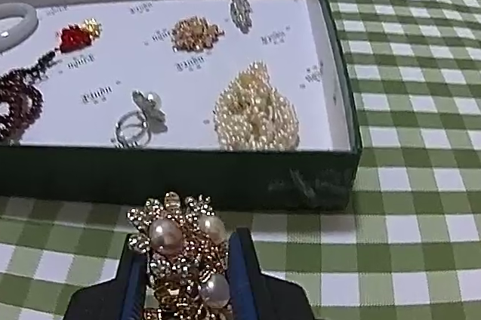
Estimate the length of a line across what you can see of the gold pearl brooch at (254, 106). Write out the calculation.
True span: about 3.9 cm
Edge pixels: (214, 106), (293, 106)
Span in the image = 293 - 214 = 79 px
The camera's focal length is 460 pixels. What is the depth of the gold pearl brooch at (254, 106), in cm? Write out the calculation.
Depth = focal length * true span / span in the image = 460 * 3.9 / 79 = 22.7 cm
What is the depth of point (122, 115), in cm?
24.7
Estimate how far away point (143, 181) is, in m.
0.188
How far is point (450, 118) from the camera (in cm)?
22.2
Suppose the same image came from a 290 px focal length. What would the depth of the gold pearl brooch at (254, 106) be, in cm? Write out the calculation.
Depth = focal length * true span / span in the image = 290 * 3.9 / 79 = 14.3 cm
